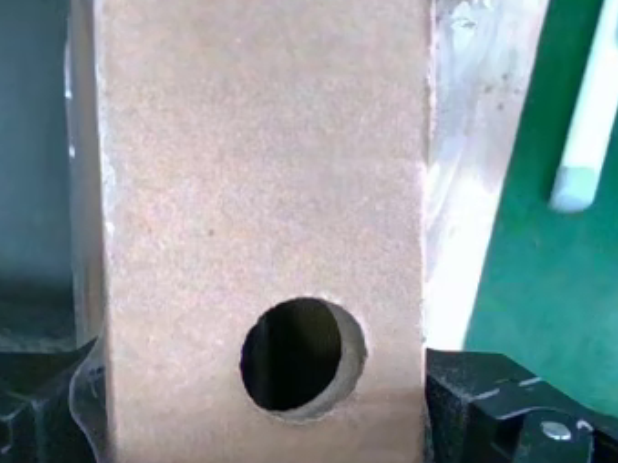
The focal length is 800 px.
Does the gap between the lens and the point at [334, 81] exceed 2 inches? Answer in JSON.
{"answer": true}
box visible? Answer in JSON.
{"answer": true}
